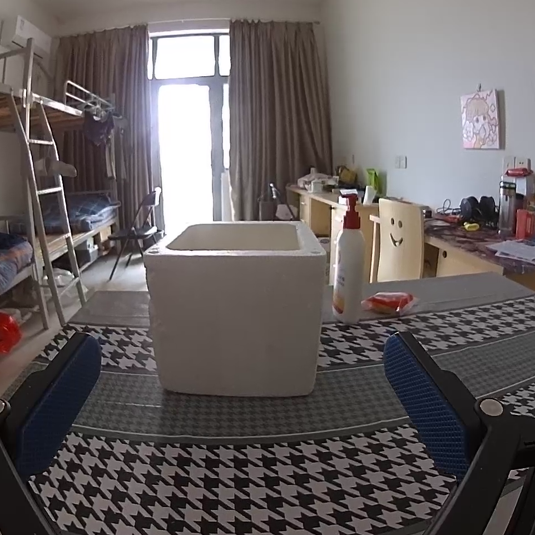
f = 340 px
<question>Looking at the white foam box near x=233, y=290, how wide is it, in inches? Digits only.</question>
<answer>6.5</answer>
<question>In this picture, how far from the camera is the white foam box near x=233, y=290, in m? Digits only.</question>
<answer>0.314</answer>
